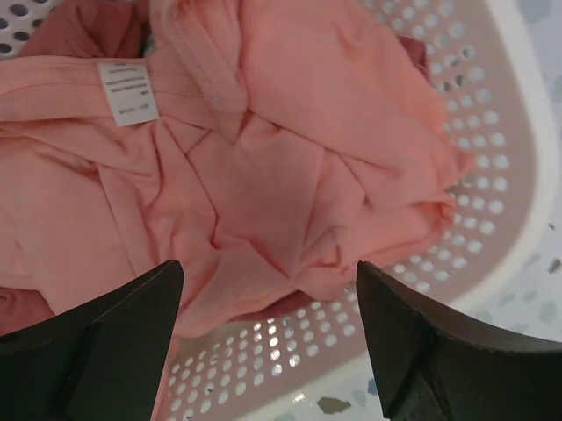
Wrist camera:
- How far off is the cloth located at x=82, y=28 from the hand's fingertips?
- Distance from the claw tips to the cloth located at x=82, y=28 is estimated at 6.0 in.
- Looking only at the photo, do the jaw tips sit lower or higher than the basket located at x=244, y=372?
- In the photo, the jaw tips appear higher than the basket located at x=244, y=372.
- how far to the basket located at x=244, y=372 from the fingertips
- Distance from the fingertips to the basket located at x=244, y=372: 3.4 in.
